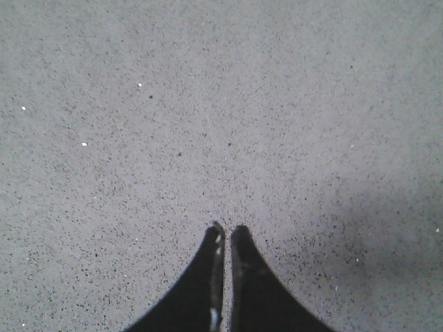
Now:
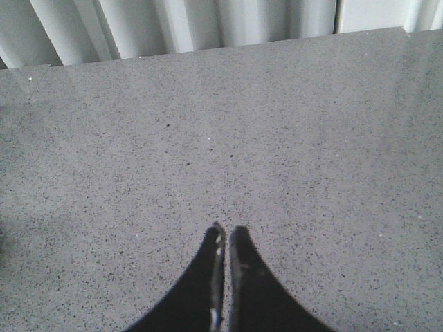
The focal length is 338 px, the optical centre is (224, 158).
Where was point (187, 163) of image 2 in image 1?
[179, 153]
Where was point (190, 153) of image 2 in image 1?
[181, 140]
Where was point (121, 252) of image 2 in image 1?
[114, 270]
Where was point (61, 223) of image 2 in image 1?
[42, 233]
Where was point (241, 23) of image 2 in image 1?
out of view
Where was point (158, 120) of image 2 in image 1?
[137, 89]
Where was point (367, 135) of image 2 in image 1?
[388, 118]
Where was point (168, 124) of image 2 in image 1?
[151, 96]
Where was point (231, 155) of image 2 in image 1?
[229, 144]
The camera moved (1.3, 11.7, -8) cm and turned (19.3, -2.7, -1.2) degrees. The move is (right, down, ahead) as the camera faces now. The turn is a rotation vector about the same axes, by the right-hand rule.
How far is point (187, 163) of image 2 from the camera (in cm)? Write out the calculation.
Same point in image 1: (179, 153)
Lens distortion: small
Corrected for the turn = (179, 153) rotated by (-19.3, 2.7, 1.2) degrees = (192, 270)
Parallax in y = 270 - 163 = 107 px
Pixels from centre = 270 - 158 = 112 px
Depth = (focal length × move down - pixels from centre × move ahead) / parallax = (338 × 11.7 - 112 × (-8)) / 107 = (3954.6 - (-896)) / 107 = 4850.6 / 107 = 45.3 cm
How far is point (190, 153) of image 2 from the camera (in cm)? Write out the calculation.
Same point in image 1: (181, 140)
Lens distortion: small
Corrected for the turn = (181, 140) rotated by (-19.3, 2.7, 1.2) degrees = (195, 256)
Parallax in y = 256 - 153 = 103 px
Pixels from centre = 256 - 158 = 98 px
Depth = (focal length × move down - pixels from centre × move ahead) / parallax = (338 × 11.7 - 98 × (-8)) / 103 = (3954.6 - (-784)) / 103 = 4738.6 / 103 = 46.0 cm
